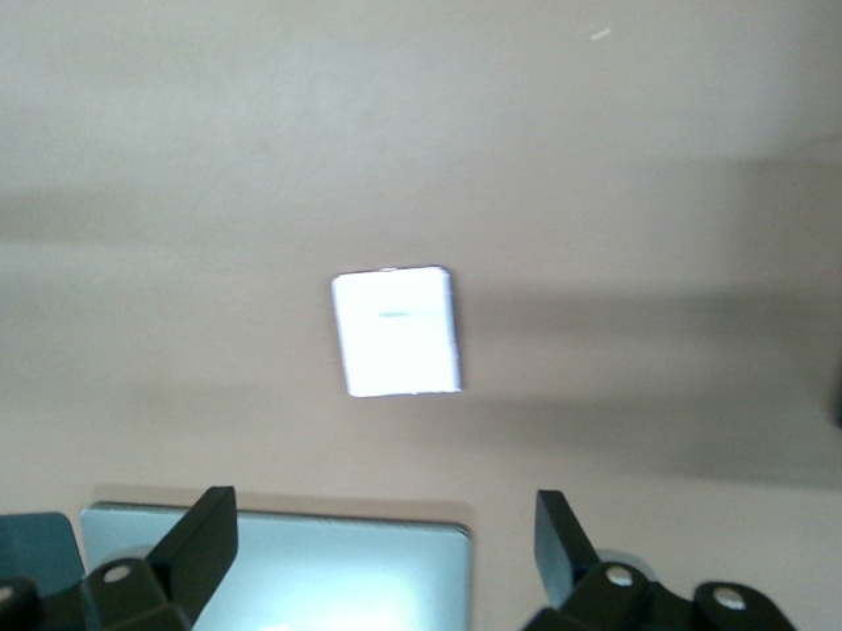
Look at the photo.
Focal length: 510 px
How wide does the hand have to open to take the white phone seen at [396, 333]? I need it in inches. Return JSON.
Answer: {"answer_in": 3.2}
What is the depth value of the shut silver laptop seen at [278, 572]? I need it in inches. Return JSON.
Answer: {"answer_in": 15.6}
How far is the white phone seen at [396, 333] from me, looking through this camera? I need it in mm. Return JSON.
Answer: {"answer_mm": 352}
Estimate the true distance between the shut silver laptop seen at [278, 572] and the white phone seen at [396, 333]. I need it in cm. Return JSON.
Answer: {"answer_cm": 21.6}
